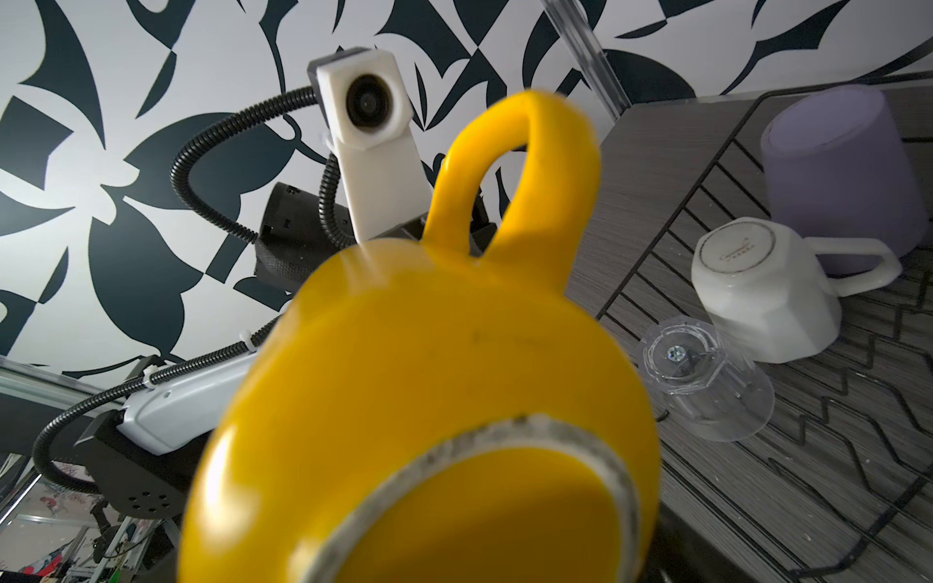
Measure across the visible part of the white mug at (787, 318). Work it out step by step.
Actual size ≈ 10.0 cm
Edges: (780, 362), (801, 238)
Size in pixels = √((801 − 780)² + (362 − 238)²) = 126 px
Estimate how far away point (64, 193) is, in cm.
46.2
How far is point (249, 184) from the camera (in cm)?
52.4
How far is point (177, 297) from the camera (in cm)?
55.6
